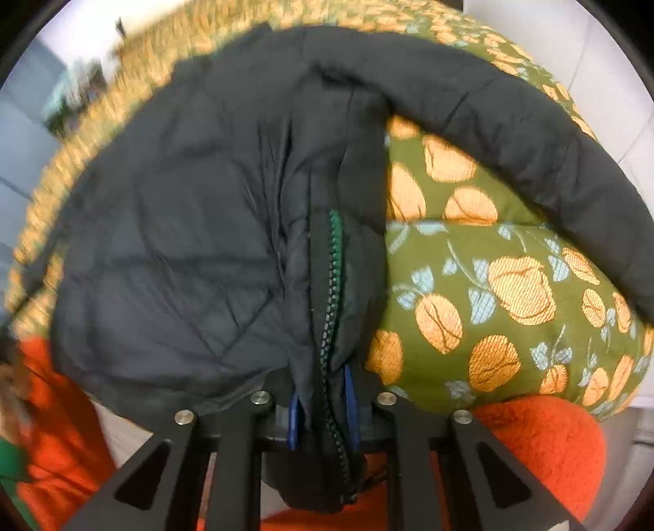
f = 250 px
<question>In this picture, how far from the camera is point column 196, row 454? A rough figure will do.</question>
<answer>55 millimetres</answer>
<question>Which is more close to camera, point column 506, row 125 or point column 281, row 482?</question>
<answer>point column 281, row 482</answer>
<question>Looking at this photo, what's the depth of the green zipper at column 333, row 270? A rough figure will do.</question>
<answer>105 millimetres</answer>
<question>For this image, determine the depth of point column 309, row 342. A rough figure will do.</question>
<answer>91 millimetres</answer>
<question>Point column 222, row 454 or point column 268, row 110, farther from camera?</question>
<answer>point column 268, row 110</answer>
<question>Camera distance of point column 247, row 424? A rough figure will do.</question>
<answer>62 millimetres</answer>
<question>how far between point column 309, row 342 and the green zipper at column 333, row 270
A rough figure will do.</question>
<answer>32 millimetres</answer>
